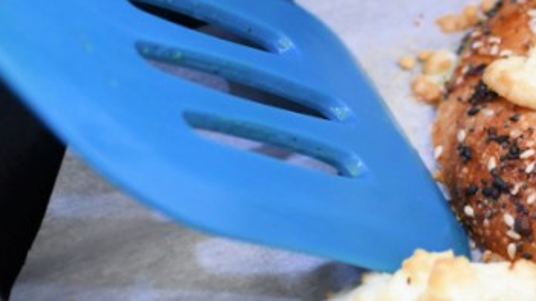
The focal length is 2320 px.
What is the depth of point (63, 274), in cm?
41.1
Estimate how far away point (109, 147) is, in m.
0.37
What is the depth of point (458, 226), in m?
0.43
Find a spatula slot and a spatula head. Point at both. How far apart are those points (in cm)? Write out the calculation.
Spatula slot: at (228, 80), depth ~ 42.3 cm
Spatula head: at (194, 90), depth ~ 39.3 cm
Offset across the image ~ 0.3 cm
Depth offset = 42.3 - 39.3 = 3.0 cm
Total distance = sqrt(offset across the image**2 + depth offset**2) = sqrt(0.3**2 + 3.0**2) = 3.0 cm
